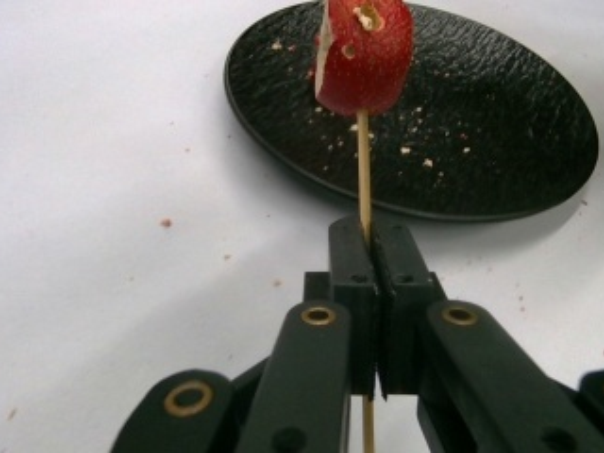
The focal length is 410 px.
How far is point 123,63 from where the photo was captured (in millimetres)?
254

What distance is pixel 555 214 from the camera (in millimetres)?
203

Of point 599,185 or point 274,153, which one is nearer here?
point 274,153

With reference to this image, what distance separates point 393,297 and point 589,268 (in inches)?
6.40

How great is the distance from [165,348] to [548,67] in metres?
0.276

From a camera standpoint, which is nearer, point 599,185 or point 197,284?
point 197,284

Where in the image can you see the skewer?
(363,170)

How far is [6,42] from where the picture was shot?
10.12 inches

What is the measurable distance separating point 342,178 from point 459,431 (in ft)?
0.422

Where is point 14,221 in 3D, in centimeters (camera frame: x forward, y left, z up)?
(17.4, 11.9, 0.2)

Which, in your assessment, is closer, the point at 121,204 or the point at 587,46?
the point at 121,204

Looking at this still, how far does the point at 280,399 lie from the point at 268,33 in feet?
0.810

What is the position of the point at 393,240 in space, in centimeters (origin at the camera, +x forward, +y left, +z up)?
(8.8, -2.0, -0.3)

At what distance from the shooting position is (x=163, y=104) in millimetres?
232

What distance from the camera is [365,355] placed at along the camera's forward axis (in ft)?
0.240

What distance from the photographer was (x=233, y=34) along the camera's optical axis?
0.287m

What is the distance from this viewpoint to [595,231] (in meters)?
0.198

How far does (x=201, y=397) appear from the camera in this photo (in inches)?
2.10
